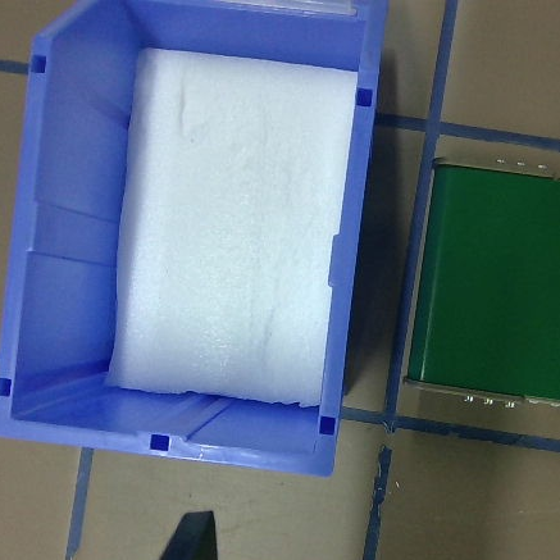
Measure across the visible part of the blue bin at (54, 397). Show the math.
Actual size ≈ 19.8 cm
Opposite edges: (16, 199), (356, 238)
Apparent size = √((356 − 16)² + (238 − 199)²) = 342 px
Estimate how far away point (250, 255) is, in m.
0.447
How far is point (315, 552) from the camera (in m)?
0.480
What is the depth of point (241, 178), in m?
0.448
